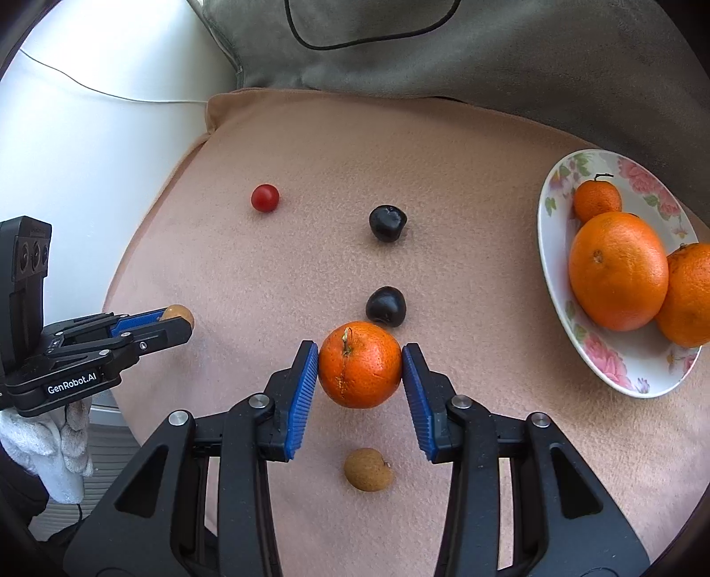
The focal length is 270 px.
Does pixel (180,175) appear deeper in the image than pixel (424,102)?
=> Yes.
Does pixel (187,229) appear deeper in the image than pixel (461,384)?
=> Yes.
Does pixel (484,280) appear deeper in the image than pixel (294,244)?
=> No.
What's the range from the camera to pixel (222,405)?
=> Approx. 6.8 inches.
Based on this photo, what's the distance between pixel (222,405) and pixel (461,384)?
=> Approx. 6.6 inches.
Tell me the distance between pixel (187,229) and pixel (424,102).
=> Approx. 11.0 inches.
